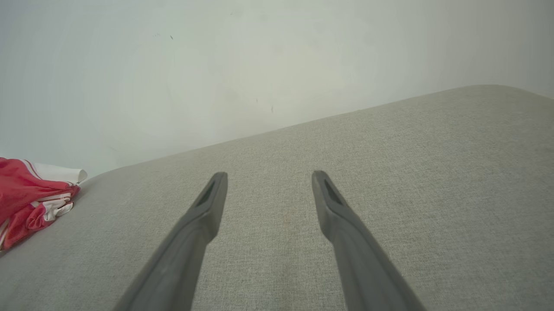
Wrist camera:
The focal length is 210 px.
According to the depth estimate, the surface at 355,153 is 0.28 metres from the camera.
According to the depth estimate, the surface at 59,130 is 0.69 metres from the camera.
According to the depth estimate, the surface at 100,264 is 0.26 metres from the camera.
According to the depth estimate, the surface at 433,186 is 0.21 metres from the camera.
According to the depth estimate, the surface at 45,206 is 0.39 metres from the camera.
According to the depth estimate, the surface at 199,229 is 0.08 metres from the camera.
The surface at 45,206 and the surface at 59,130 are 0.48 metres apart.
